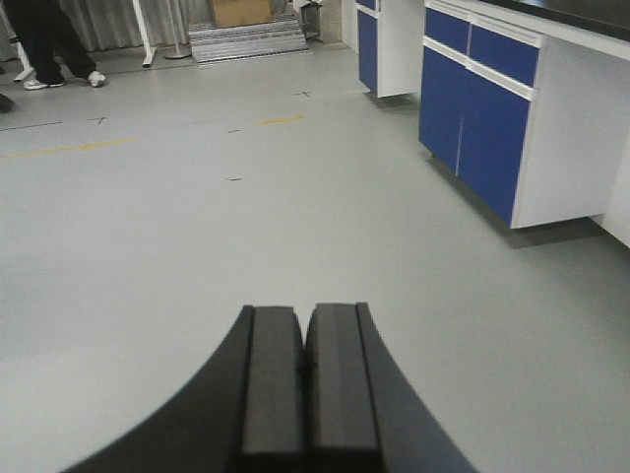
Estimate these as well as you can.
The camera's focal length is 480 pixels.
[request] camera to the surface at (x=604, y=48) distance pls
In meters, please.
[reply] approx. 1.04 meters
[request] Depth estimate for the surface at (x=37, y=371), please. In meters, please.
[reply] approx. 1.30 meters
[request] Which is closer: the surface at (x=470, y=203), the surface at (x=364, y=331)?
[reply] the surface at (x=364, y=331)
